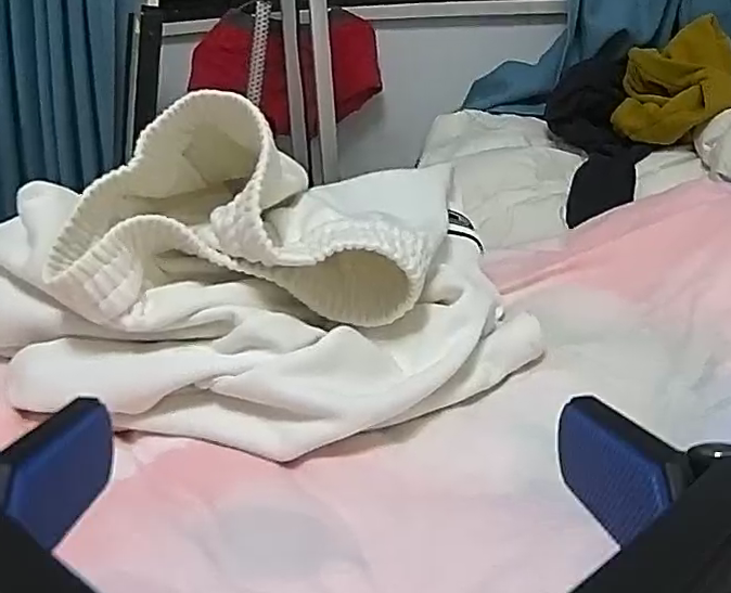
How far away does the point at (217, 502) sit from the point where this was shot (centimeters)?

42.7 cm.

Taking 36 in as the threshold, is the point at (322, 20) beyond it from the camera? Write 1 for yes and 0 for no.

1

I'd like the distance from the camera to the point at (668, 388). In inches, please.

18.6 in.

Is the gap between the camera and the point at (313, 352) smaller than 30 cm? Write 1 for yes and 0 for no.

0

